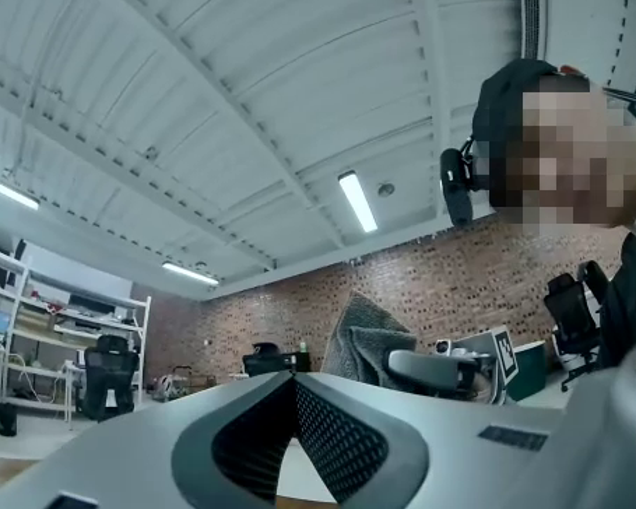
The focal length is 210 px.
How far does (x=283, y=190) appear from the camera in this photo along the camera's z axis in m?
2.608

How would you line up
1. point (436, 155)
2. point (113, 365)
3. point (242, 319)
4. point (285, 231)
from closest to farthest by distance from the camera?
point (113, 365)
point (436, 155)
point (285, 231)
point (242, 319)

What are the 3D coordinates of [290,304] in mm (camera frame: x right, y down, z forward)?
(-513, 922, 3806)

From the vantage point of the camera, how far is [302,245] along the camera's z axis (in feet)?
13.023

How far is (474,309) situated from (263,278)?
3.783 metres

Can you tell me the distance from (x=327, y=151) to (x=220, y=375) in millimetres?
4448

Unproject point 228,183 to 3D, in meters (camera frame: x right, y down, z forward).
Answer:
(-1.073, -0.874, 2.370)

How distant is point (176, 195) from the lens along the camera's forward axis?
91.73 inches

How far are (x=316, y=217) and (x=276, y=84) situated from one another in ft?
5.823

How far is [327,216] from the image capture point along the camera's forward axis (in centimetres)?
324.4

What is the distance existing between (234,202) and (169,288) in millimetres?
2739

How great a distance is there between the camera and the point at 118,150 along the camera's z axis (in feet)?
5.068

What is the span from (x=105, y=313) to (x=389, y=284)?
16.355 feet

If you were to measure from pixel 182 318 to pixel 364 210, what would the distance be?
5142mm

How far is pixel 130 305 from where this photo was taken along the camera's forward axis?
8.605ft

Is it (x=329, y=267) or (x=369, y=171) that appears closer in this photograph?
(x=369, y=171)

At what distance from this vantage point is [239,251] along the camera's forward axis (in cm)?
351.5

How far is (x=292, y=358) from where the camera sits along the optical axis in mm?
2934

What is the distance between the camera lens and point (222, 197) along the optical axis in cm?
255.6

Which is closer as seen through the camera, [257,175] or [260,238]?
[257,175]

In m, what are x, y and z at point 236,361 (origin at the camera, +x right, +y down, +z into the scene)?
(-1.583, 2.128, 3.687)

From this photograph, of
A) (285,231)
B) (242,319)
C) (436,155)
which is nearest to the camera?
(436,155)
